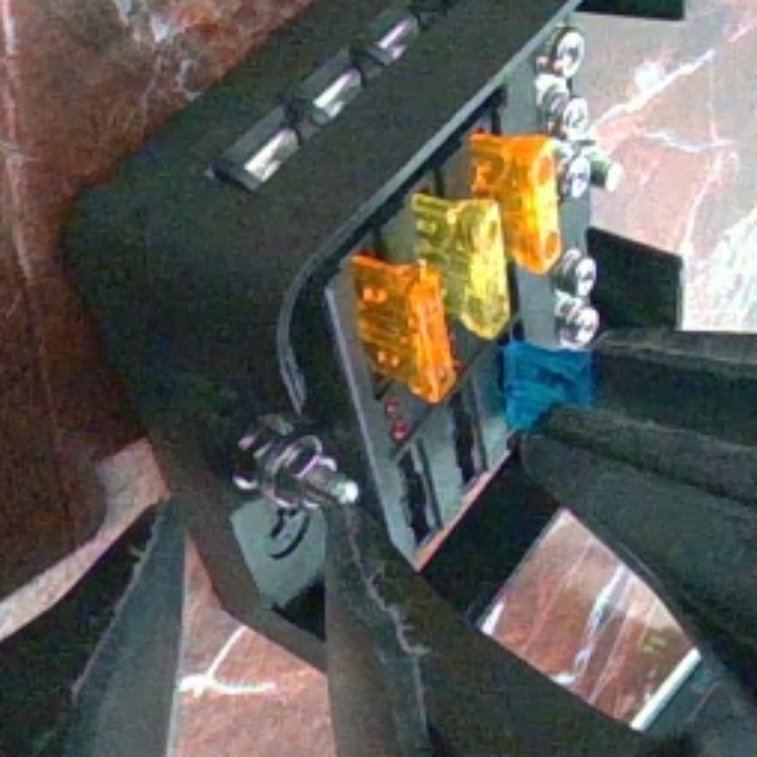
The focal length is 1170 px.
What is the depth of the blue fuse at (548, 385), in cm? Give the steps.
Real span ≈ 1.3 cm
Edge pixels: (502, 385), (594, 385)
Span in pixels = 594 − 502 = 92 px
Depth = focal length × real span ÷ span in pixels = 1170 × 1.3 ÷ 92 = 16.5 cm
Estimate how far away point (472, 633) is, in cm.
9.9
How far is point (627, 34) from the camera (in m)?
0.221
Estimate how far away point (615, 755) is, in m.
0.072
